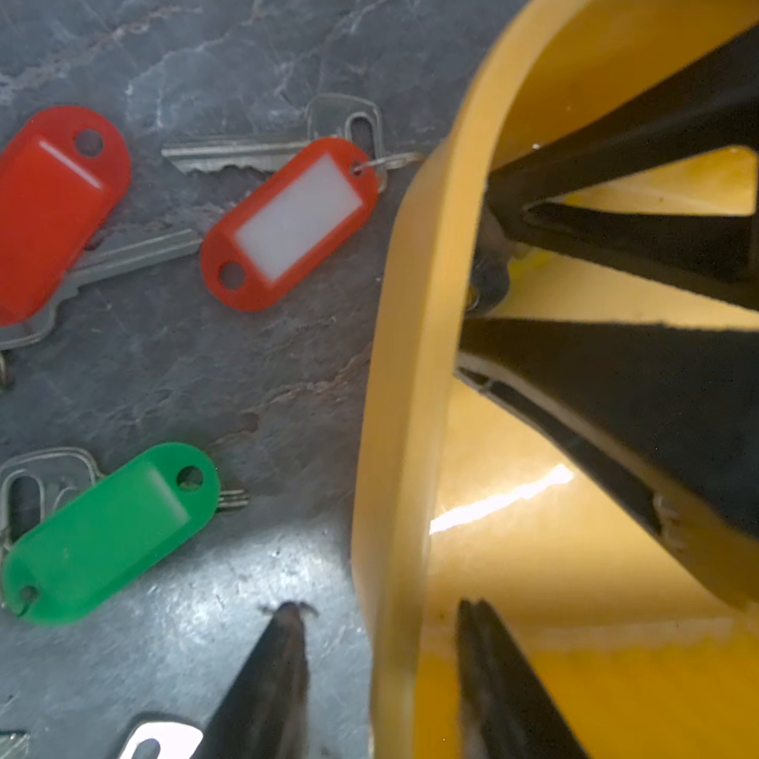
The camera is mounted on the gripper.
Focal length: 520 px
Operator: please estimate depth for the red-tagged key at (7, 248)
(Unit: mm) Reply in plain English.
Robot: The estimated depth of the red-tagged key at (7, 248) from the camera is 108 millimetres.
Operator: Determine the left-right offset of the red-tagged key at (7, 248) from the fingertips. (Unit: mm) Reply in plain English.
Robot: The lateral move that lines the hand up with the red-tagged key at (7, 248) is 78 millimetres to the left.
Operator: Please estimate how far the green tag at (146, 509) lies ahead of the gripper tips along its pointing axis. (Unit: mm) Reply in plain English.
Robot: The approach-axis offset between the TCP and the green tag is 26 millimetres.
Operator: left or right of the gripper, the green tag? Reply in plain English.
Robot: To line up with the green tag, the gripper must shift left.
